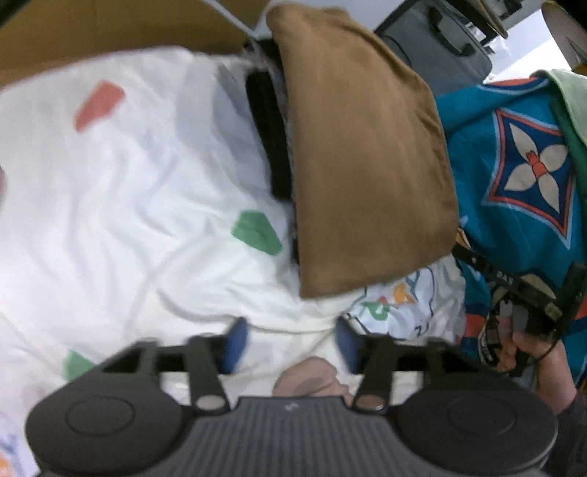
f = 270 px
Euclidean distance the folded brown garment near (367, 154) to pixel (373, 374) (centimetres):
21.6
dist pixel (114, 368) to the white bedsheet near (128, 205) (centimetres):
18.6
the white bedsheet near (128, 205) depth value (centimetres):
20.7
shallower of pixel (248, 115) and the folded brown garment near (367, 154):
folded brown garment near (367, 154)
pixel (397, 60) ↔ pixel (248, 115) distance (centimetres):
23.1
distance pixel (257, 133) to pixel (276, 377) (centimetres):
26.1
